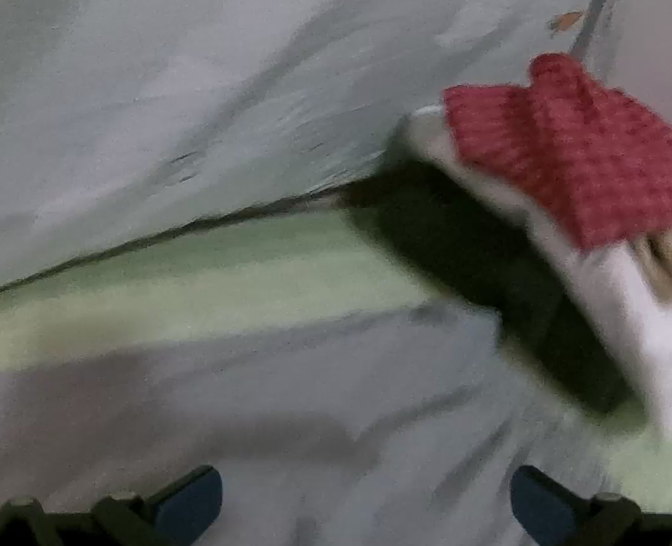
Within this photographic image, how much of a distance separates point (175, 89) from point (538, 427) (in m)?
0.332

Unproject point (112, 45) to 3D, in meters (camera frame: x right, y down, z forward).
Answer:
(-0.147, -0.156, 0.260)

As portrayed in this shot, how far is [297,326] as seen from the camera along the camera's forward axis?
33.2cm

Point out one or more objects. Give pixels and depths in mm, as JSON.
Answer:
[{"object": "green gridded mat", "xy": [234, 295], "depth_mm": 357}, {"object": "rumpled pale quilt", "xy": [171, 73], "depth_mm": 289}]

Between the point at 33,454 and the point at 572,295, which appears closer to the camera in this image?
the point at 33,454

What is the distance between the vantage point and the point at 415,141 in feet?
1.399

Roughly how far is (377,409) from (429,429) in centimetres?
3.4

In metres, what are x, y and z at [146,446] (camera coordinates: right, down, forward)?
(-0.104, 0.089, 0.227)

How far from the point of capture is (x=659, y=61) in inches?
15.57

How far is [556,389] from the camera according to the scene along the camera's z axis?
30.4 cm

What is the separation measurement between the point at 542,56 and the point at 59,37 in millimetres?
362

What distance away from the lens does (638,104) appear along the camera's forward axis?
0.334 m

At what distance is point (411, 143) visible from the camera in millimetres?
435

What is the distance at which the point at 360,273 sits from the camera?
406 mm

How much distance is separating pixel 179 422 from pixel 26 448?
0.094 metres

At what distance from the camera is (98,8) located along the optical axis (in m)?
0.241

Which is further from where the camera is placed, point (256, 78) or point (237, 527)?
point (256, 78)

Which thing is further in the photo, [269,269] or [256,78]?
[269,269]
